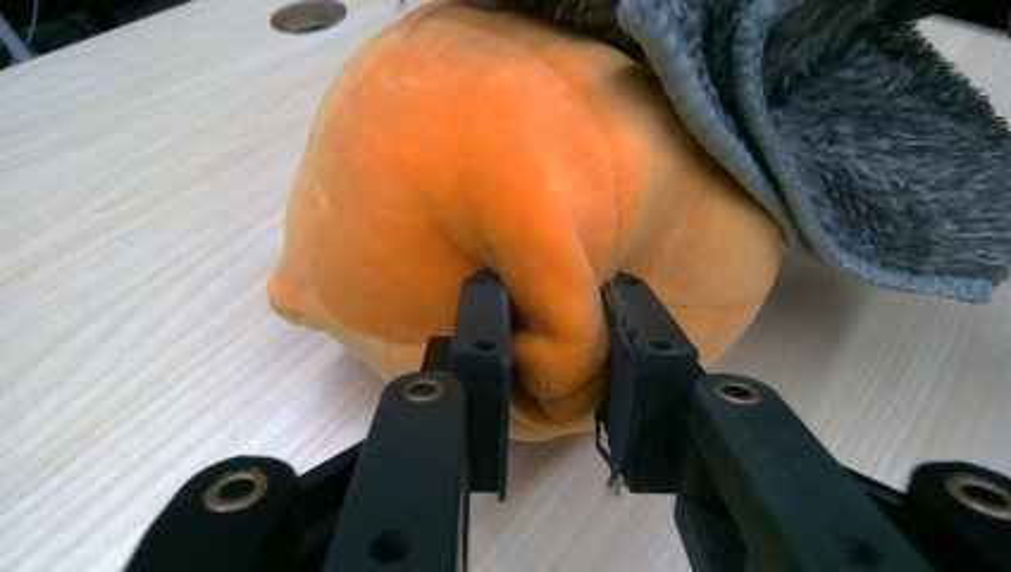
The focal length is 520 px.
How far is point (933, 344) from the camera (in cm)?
17.8
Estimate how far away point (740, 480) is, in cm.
5.6
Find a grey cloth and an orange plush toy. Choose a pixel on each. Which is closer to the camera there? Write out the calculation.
Grey cloth: pixel (833, 168), depth ≈ 15.0 cm
Orange plush toy: pixel (506, 160), depth ≈ 8.6 cm
Compare the depths: 8.6 < 15.0
Closer: orange plush toy
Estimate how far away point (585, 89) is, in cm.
9.2
